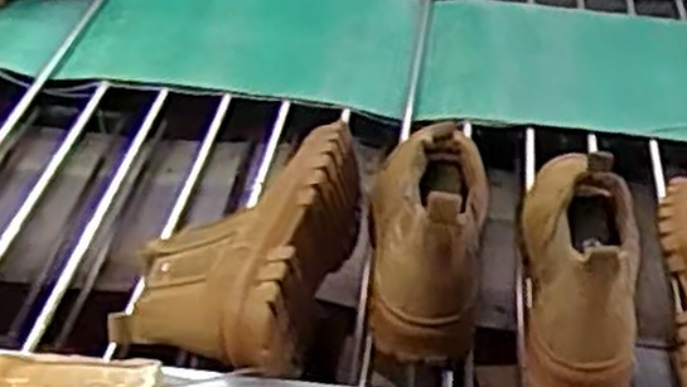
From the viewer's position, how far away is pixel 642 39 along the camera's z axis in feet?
4.217

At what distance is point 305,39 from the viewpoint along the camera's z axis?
4.078 feet

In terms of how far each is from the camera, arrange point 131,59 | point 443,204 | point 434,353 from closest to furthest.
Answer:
point 443,204 → point 434,353 → point 131,59

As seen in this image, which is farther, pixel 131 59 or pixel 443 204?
pixel 131 59

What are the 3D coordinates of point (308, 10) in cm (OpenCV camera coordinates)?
(-4.5, -23.3, 127.3)

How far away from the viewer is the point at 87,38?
4.149 ft

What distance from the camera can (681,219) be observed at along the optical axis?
3.172 feet

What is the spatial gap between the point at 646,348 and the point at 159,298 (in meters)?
0.744

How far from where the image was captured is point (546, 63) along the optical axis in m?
1.209

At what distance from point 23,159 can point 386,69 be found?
2.246ft

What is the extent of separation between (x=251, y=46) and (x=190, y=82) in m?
0.111

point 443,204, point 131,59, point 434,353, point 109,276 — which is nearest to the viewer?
point 443,204

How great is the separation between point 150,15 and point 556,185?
0.633 meters

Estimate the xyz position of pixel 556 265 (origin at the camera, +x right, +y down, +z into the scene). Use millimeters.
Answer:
(177, 59, 825)

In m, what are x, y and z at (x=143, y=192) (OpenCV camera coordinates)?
(-0.317, -0.003, 1.627)

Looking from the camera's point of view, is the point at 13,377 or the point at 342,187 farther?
the point at 342,187

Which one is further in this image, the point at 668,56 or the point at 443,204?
the point at 668,56

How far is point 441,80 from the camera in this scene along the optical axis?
119.3cm

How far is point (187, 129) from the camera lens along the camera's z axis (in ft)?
5.401

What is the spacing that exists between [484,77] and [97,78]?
455mm

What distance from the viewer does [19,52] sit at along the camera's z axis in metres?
1.184

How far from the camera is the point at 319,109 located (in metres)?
1.194

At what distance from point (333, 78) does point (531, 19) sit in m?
0.308
